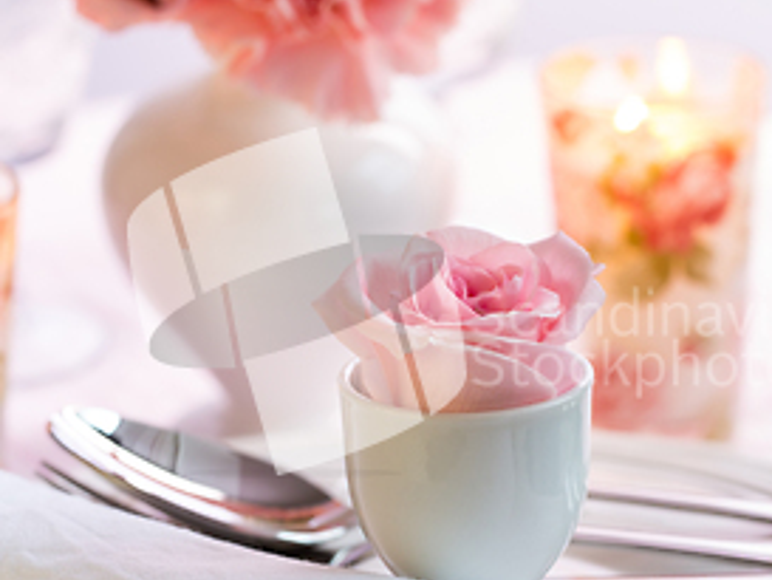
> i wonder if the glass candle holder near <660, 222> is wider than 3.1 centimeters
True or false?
true
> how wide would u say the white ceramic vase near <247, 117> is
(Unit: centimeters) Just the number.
9.3
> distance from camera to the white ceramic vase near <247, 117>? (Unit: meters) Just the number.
0.597
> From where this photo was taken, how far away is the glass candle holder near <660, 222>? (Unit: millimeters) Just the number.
591
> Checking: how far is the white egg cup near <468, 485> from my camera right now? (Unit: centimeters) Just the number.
44.5
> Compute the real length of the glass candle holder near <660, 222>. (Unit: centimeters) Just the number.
10.4
